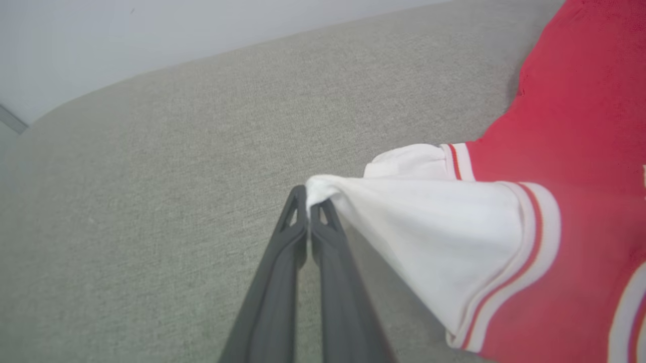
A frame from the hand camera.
Q1. Need depth of point <271, 292> from the camera.
1. 11.8 cm
2. 6.1 cm
3. 22.9 cm
4. 3.2 cm
A1. 2. 6.1 cm

Q2. Need depth of point <67, 198> from the camera.
1. 20.5 cm
2. 11.2 cm
A2. 1. 20.5 cm

Q3. Need depth of point <63, 317> from the camera.
1. 14.5 cm
2. 10.2 cm
A3. 1. 14.5 cm

Q4. Need depth of point <225, 280> from the camera.
1. 14.9 cm
2. 27.8 cm
3. 8.0 cm
4. 4.3 cm
A4. 1. 14.9 cm

Q5. Need depth of point <119, 61> from the camera.
1. 91.3 cm
2. 177.4 cm
3. 47.0 cm
A5. 3. 47.0 cm

Q6. Need depth of point <208, 263> from the camera.
1. 15.6 cm
2. 8.1 cm
A6. 1. 15.6 cm

Q7. Work out how far point <71, 64> is from the camera's viewpoint.
1. 31.7 cm
2. 45.0 cm
3. 22.4 cm
A7. 2. 45.0 cm

Q8. Let me check the distance from point <63, 317> to point <71, 64>.
1. 35.5 cm
2. 53.7 cm
A8. 2. 53.7 cm

